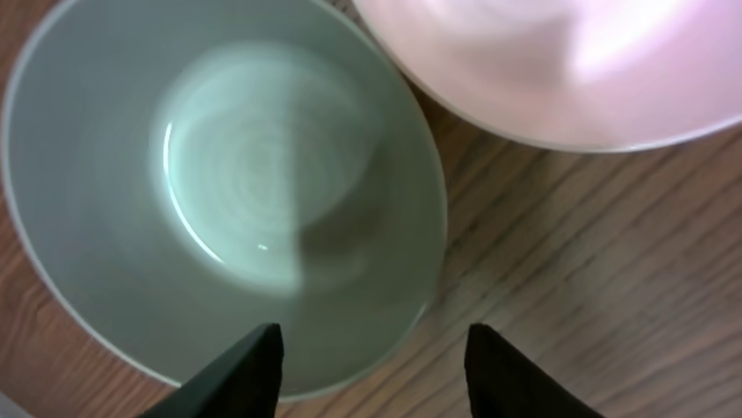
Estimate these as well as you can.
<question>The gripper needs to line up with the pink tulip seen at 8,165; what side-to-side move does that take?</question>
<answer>This image doesn't seem to have a pink tulip in it.</answer>
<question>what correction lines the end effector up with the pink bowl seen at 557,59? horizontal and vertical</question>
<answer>2.4 inches to the right, then 2.5 inches up</answer>
